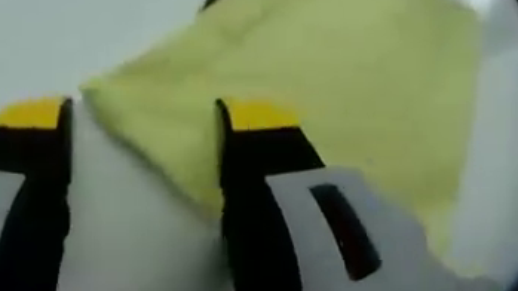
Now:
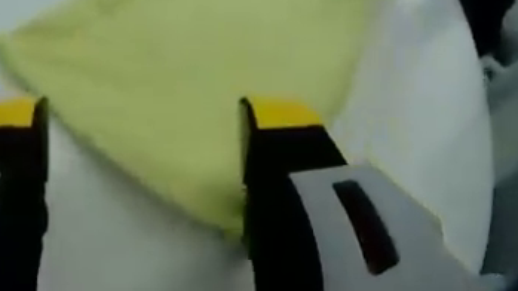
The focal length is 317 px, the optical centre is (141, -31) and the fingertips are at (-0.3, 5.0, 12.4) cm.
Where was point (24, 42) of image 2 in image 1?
[125, 87]
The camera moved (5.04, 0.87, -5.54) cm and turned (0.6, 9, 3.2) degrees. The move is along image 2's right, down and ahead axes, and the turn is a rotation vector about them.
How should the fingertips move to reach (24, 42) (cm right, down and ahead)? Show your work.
Same point in image 1: (125, 87)
Lens distortion: too large to triangulate
Estimated depth ≈ 19.4 cm
Right of the camera ≈ -7.7 cm
Down from the camera ≈ 4.8 cm
From the fingertips = (right, down, depth) − fingertips = (-7.7, 4.8, 19.4) − (-0.3, 5.0, 12.4) = (-7.4, -0.2, 7.0) cm
Between the fingers? no
